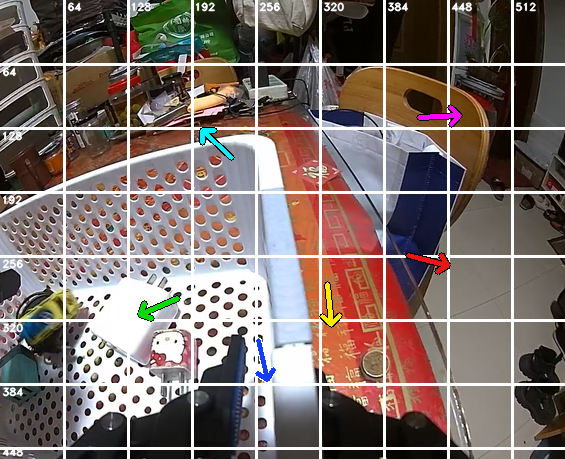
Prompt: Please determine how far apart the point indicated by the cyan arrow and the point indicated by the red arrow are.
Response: about 125.5 cm

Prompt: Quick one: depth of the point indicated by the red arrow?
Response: about 122.0 cm

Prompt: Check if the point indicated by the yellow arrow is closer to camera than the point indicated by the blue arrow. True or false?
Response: false

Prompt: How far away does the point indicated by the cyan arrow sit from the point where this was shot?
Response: about 54.1 cm

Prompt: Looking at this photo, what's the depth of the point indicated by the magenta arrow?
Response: about 40.1 cm

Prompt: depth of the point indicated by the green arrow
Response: about 17.7 cm

